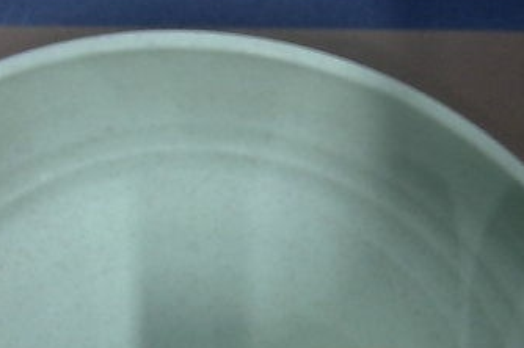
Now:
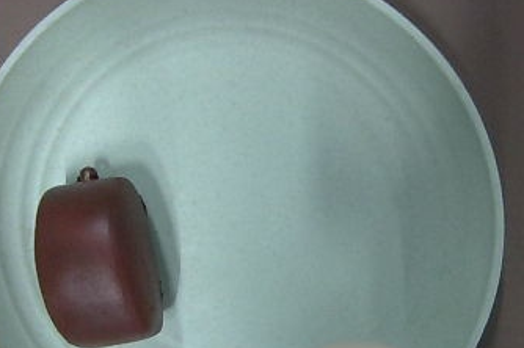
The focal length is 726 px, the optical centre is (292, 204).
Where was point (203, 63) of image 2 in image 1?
[143, 213]
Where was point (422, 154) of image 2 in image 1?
out of view
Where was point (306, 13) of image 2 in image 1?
[320, 132]
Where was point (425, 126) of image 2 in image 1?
out of view
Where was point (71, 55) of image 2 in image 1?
out of view
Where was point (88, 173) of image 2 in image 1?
out of view
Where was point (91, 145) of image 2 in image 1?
out of view
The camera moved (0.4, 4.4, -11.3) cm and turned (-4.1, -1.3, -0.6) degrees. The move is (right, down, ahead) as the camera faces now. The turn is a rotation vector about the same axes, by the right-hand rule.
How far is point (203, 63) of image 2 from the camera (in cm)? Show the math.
Same point in image 1: (143, 213)
Lens distortion: small
With the camera's turn undone = (143, 213) rotated by (4.1, 1.3, 0.6) degrees = (160, 160)
Parallax in y = 160 - 63 = 97 px
Pixels from centre = 160 - 204 = -44 px
Depth = (focal length · move down - pixels from centre · move ahead) / parallax = (726 · 4.4 - (-44) · (-11.3)) / 97 = (3194.4 - 497.2) / 97 = 2697.2 / 97 = 27.8 cm
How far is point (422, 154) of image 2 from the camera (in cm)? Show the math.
Same point in image 1: out of view, so can't triangulate
Depth by eye ≈ 27.1 cm
